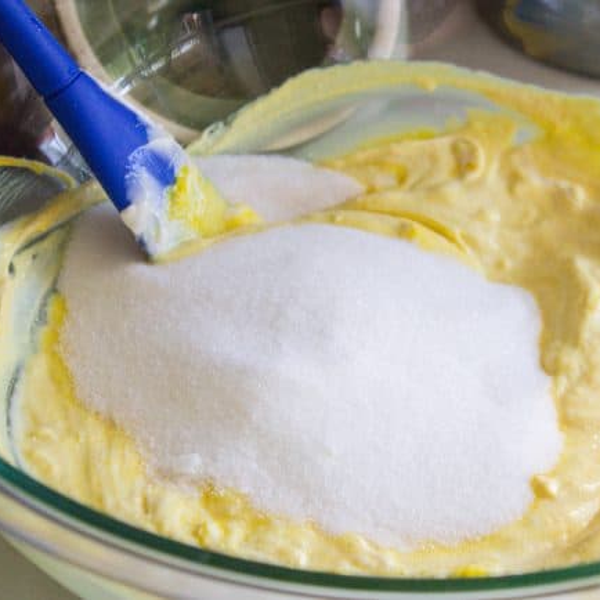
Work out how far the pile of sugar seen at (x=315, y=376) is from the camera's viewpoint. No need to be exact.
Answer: 35 cm
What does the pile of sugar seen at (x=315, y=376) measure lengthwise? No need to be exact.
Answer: 12 cm
